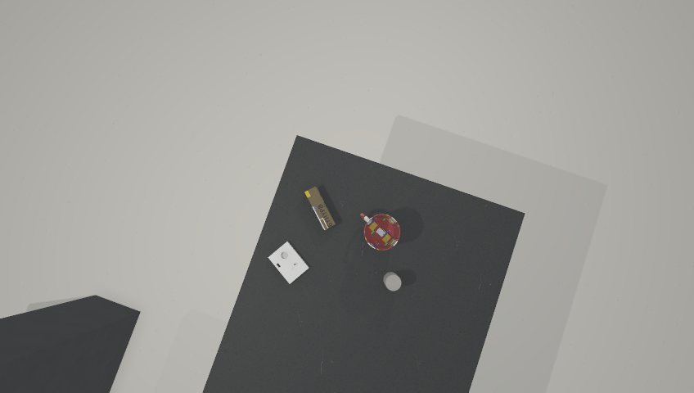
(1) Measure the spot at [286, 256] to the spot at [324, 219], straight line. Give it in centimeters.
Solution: 15.7 cm.
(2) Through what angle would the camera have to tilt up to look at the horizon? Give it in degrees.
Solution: 85°.
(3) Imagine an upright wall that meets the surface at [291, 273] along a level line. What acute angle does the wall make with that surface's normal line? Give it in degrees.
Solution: 0°.
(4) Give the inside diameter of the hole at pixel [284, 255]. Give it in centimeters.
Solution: 2.0 cm.
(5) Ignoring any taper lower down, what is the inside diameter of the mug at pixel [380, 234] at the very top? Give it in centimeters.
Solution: 9.0 cm.
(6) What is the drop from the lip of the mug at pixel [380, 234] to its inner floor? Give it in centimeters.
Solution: 10.6 cm.
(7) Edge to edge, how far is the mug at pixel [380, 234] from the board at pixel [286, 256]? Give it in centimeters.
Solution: 18.1 cm.
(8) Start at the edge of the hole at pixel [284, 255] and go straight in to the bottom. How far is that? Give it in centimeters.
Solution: 0.8 cm.
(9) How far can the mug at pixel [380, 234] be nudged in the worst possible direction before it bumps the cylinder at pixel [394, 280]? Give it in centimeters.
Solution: 7.1 cm.
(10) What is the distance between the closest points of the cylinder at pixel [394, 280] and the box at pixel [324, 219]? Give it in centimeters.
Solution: 20.0 cm.
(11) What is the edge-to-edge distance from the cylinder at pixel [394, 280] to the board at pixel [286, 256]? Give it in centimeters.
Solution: 21.4 cm.
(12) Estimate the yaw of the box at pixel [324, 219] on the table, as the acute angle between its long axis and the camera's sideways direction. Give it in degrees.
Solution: 62°.
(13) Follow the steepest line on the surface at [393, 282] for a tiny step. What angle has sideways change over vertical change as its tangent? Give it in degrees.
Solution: 90°.
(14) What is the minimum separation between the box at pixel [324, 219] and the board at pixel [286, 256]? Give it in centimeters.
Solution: 10.3 cm.
